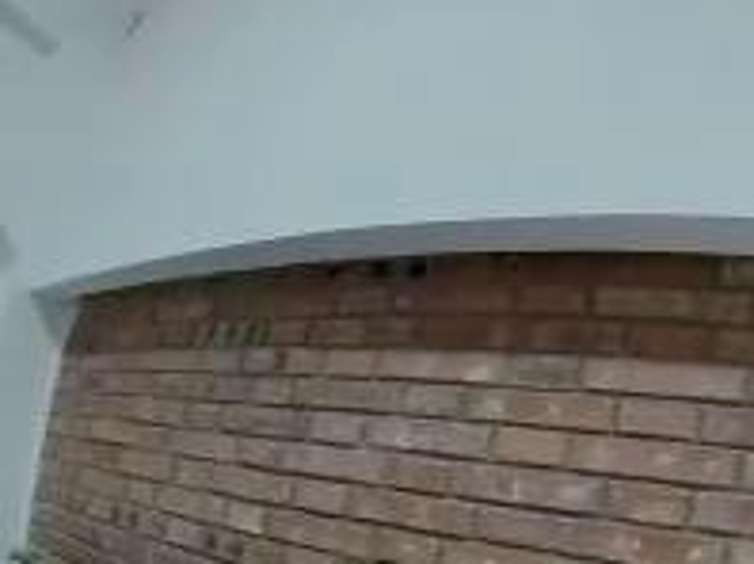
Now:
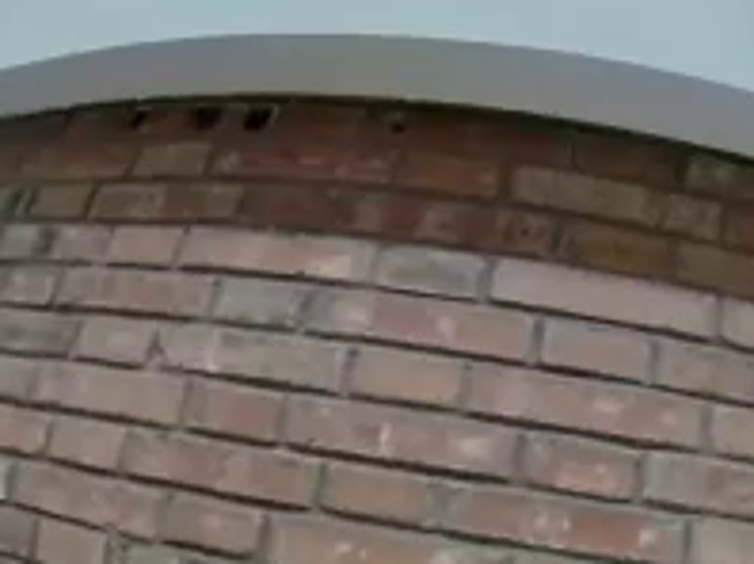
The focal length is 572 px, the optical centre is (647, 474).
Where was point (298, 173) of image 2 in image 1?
[450, 307]
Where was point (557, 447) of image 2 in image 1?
[630, 490]
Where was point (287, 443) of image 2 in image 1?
[453, 494]
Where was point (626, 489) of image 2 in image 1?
[679, 519]
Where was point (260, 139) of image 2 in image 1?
[422, 283]
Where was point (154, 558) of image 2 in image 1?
out of view
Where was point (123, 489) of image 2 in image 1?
[346, 527]
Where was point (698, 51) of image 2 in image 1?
[698, 191]
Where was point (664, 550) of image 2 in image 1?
out of view
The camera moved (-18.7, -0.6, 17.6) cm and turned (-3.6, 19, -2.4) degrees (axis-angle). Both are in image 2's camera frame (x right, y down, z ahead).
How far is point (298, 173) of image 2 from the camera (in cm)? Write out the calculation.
Match in image 1: (450, 307)
Lens distortion: too large to triangulate
Estimated depth ≈ 54.3 cm
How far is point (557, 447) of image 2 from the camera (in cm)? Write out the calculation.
Match in image 1: (630, 490)
Lens distortion: small
Corrected for the turn = (630, 490) rotated by (3.6, -19, 2.4) degrees = (431, 449)
Shift in x = 431 − 557 = -126 px
Pixels from centre = 431 − 647 = -216 px
Depth = (focal length × move right − pixels from centre × move ahead) / shift = (572 × (-18.7) − (-216) × 17.6) / (-126) = (-10696.4 − (-3801.6)) / (-126) = -6894.8 / (-126) = 54.7 cm
